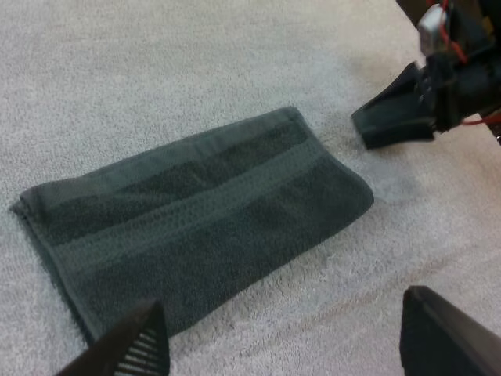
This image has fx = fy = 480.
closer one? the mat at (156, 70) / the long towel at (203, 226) the long towel
